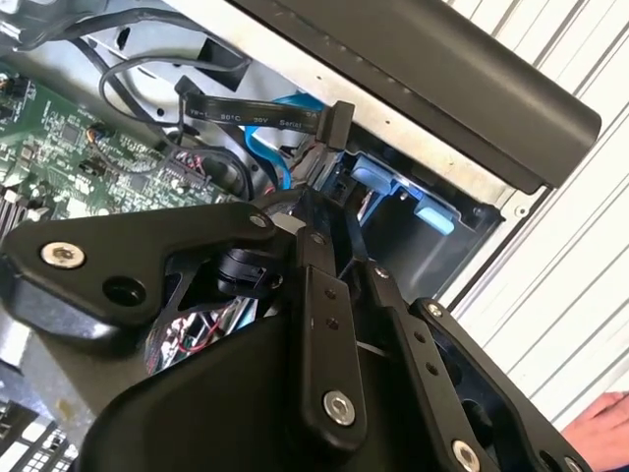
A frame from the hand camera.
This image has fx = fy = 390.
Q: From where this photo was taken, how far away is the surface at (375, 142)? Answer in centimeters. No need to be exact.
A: Roughly 16 cm
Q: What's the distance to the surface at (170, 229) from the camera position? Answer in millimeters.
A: Roughly 91 mm
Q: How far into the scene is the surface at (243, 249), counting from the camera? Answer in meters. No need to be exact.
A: Roughly 0.10 m
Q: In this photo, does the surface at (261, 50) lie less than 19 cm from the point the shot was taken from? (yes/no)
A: Yes
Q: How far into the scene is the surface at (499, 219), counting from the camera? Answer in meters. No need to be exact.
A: Roughly 0.15 m
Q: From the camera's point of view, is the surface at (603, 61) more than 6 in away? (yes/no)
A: Yes
